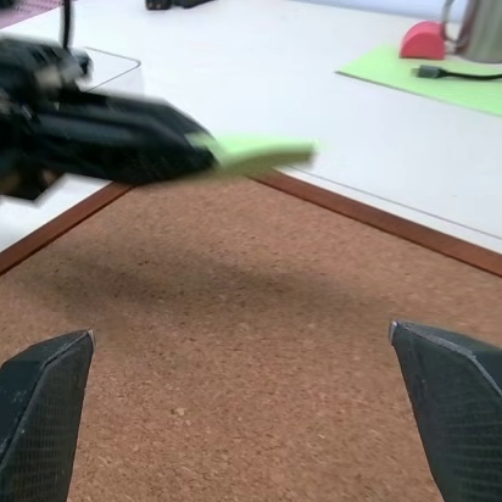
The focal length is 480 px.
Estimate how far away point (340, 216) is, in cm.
32.4
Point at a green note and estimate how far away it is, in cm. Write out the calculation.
Location: (243, 155)
Edges: (252, 137), (252, 174)
Apparent size = 174 − 137 = 37 px
True size ≈ 1.5 cm
Depth = focal length × true size ÷ apparent size = 480 × 1.5 ÷ 37 = 19.5 cm
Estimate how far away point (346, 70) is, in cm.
51.6
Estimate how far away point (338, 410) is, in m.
0.222
